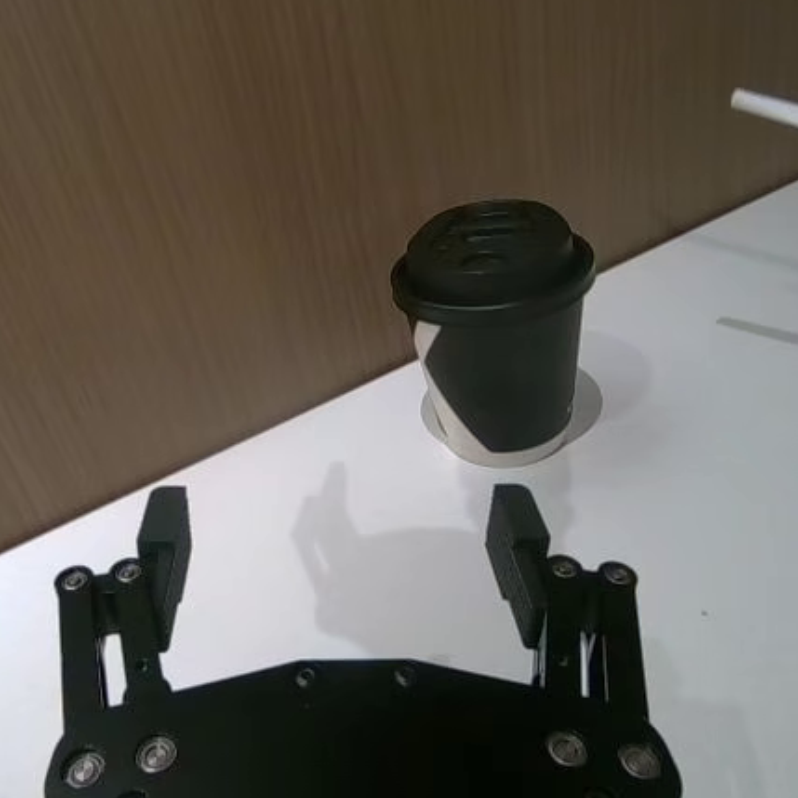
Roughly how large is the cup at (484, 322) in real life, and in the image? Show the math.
Physical span ≈ 12.5 cm
Opposite edges: (462, 456), (505, 199)
Apparent span = √((505 - 462)² + (456 - 199)²) = 261 px
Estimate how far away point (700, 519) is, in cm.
30.2
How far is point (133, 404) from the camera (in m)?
0.39
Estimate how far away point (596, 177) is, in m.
0.47
